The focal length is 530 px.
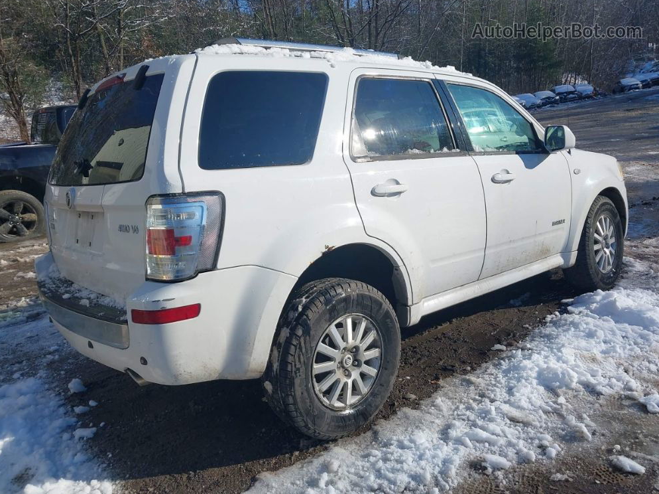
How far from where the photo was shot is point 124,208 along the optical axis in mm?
2492

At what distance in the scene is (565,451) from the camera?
2.66 m

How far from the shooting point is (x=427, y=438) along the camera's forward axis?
9.14 feet

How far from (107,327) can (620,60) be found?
217ft

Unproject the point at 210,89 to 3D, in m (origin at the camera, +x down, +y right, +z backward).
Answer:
(-0.76, -0.58, -2.56)

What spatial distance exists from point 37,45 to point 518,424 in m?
24.4

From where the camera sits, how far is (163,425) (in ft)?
10.2

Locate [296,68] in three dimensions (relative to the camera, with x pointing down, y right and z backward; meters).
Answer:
(-0.97, -0.18, -2.90)

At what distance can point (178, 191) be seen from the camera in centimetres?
234

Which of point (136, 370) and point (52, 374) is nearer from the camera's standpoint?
point (136, 370)

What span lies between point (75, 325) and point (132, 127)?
3.53 ft

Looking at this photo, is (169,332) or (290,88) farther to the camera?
(290,88)

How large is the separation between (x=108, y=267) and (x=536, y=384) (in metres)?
2.54

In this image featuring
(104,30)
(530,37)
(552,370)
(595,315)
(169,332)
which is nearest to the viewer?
(169,332)

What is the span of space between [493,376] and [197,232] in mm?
2138

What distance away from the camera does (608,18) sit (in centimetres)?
5532

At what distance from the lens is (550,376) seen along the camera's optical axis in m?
3.28

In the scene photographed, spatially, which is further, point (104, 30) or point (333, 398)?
point (104, 30)

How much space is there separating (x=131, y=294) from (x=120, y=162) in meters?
0.69

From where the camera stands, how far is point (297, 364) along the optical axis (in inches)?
103

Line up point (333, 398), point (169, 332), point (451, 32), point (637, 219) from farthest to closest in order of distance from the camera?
point (451, 32) > point (637, 219) > point (333, 398) > point (169, 332)

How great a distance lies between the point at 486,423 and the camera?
2863mm

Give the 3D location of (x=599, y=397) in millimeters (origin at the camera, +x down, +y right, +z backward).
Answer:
(877, 1574, -3092)
